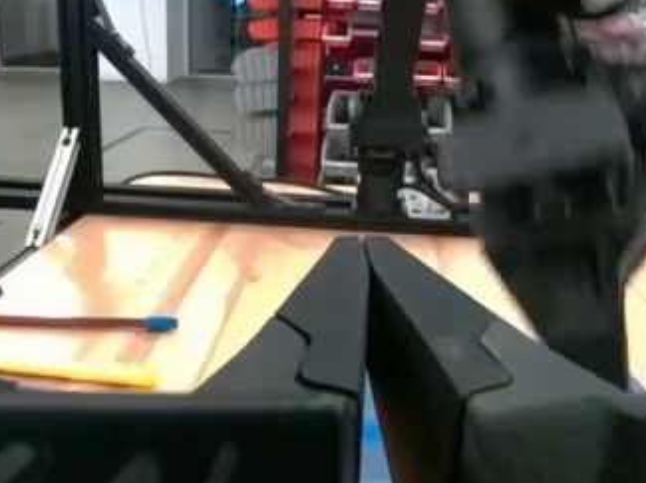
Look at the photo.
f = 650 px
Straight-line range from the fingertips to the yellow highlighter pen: 39.5 cm.
